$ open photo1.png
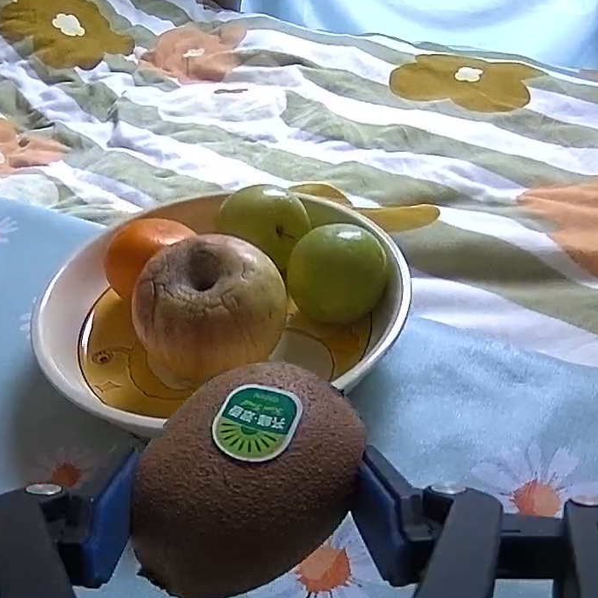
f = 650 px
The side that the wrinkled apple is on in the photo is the left.
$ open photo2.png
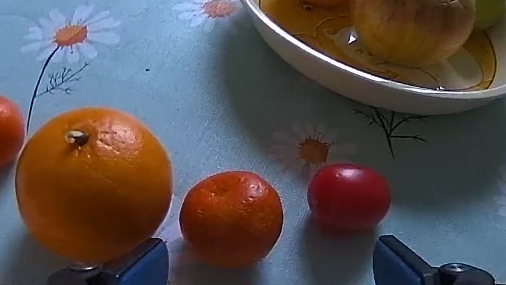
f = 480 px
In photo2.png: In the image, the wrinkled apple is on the right.
